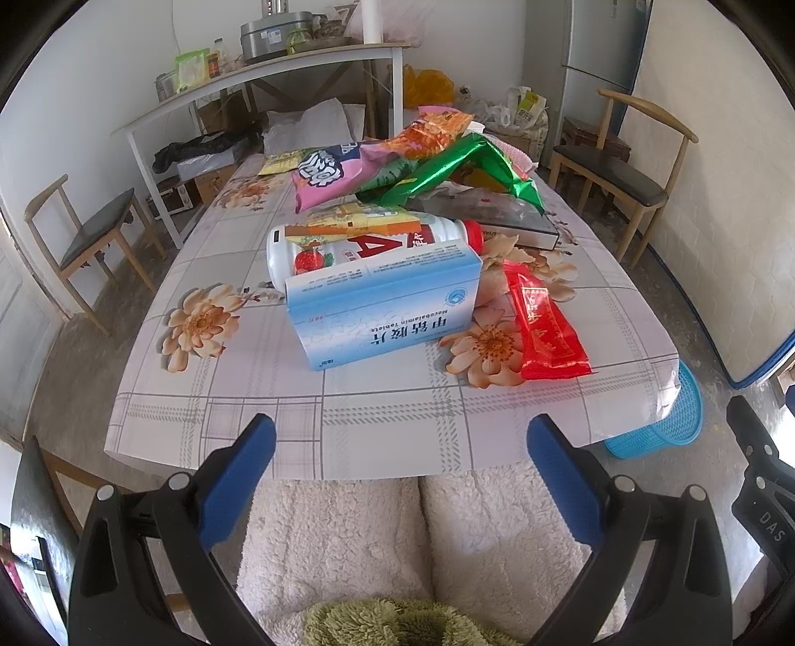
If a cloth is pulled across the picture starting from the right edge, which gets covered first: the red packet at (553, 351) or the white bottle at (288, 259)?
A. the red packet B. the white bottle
A.
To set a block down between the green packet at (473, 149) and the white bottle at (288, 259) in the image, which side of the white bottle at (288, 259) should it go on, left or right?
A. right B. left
A.
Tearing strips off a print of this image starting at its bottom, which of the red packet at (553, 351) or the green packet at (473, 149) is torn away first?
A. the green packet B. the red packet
B.
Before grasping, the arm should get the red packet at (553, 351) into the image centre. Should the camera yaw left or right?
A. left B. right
B.
